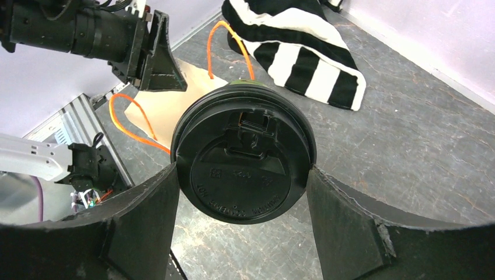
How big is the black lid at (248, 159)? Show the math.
Real size ~ 8.3 cm
Opposite edges: (189, 108), (296, 200)
Size in the image = sqrt((296 - 189)**2 + (200 - 108)**2) = 141 px
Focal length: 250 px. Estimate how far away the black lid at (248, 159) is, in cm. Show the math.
Depth = focal length * real size / size in the image = 250 * 8.3 / 141 = 14.7 cm
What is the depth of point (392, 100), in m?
0.57
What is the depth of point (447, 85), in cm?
55.6
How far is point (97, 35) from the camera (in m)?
0.28
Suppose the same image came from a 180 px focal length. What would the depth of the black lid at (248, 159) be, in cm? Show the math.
Depth = focal length * real size / size in the image = 180 * 8.3 / 141 = 10.6 cm
